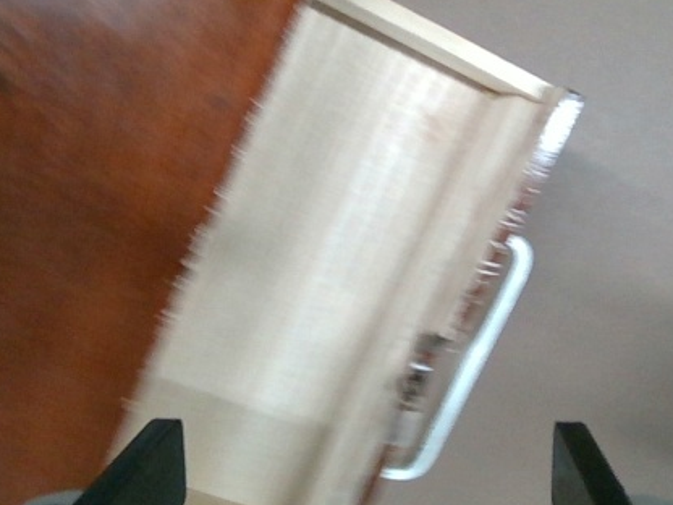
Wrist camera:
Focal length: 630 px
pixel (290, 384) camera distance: 406 mm
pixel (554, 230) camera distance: 503 mm
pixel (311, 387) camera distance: 406 mm
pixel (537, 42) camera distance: 466 mm
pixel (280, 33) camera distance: 260 mm
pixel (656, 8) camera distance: 460 mm
